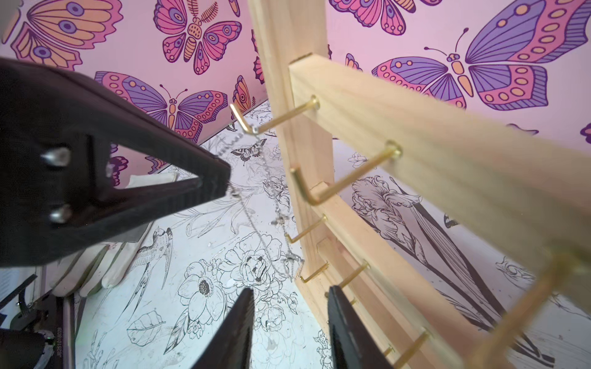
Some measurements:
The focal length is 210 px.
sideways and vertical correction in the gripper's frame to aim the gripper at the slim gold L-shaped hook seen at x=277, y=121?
0.3 in to the left, 2.6 in up

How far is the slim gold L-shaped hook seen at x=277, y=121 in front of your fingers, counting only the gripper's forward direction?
1.7 in

